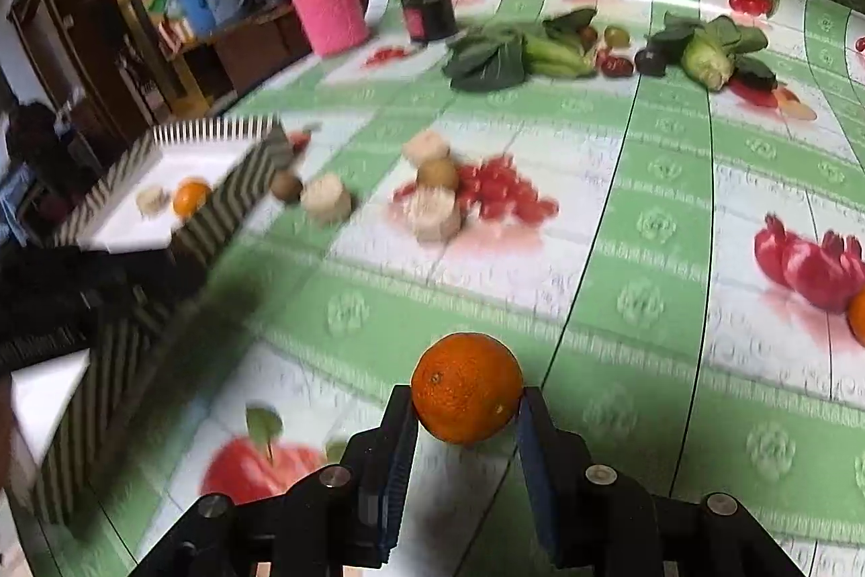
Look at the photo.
Prompt: Suppose you skip the kiwi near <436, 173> except when it is farther from the camera than the small orange near <465, 379>. Do you skip the kiwi?
Response: No

Prompt: After mirroring the image left-to-right, which would appear higher, the kiwi or the small orange near <465, 379>?
Response: The kiwi

Prompt: Is `depth(the kiwi) - depth(the small orange near <465, 379>)` positive or negative?
Response: Positive

Prompt: If this image loads line by line from the top down, which of the small orange near <465, 379> or the kiwi appears on screen first?
Response: The kiwi

